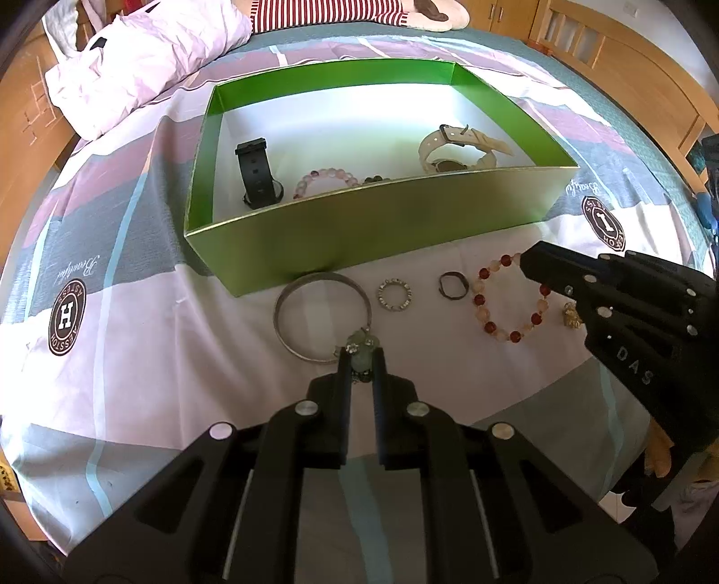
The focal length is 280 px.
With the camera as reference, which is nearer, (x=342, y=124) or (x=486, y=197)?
(x=486, y=197)

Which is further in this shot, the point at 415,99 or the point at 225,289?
the point at 415,99

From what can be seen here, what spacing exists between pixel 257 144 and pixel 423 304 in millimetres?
148

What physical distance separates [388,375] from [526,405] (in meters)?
0.12

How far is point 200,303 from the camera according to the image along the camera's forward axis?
0.16 metres

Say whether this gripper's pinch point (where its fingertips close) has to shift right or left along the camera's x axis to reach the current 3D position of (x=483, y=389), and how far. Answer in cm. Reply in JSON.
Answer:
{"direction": "right", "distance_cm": 7.7}

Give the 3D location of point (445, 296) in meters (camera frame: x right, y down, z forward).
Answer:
(0.057, 0.007, 0.178)

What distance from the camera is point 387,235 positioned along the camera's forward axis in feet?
0.54

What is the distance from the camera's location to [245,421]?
13.7 centimetres

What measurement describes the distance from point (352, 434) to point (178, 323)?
5.31 inches

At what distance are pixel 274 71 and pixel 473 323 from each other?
0.932 ft

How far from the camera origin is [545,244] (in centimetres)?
13.7

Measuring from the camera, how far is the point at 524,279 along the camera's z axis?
18.6 cm

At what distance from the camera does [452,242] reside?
7.77 inches

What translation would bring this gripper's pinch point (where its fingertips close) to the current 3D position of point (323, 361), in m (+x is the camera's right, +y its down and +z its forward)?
(-0.021, 0.009, 0.026)

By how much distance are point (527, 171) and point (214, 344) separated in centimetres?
22.9

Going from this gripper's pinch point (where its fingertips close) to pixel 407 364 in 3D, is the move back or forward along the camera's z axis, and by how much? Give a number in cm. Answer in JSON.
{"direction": "forward", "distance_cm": 2.8}

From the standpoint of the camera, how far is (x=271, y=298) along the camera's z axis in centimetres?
17.3

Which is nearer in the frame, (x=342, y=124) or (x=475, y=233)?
(x=475, y=233)

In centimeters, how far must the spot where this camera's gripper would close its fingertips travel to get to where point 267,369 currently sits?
6.0

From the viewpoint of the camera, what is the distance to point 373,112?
0.903ft

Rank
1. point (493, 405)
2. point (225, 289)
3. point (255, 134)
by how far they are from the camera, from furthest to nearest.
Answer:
point (255, 134)
point (225, 289)
point (493, 405)

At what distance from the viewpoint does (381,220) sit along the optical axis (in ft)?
0.49

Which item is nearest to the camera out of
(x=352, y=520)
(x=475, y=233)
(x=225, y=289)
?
(x=352, y=520)

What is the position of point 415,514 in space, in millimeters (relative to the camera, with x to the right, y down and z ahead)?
(32, 130, 116)

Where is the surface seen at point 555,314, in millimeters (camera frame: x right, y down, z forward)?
(152, 22, 174)

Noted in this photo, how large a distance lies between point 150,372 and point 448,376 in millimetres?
197
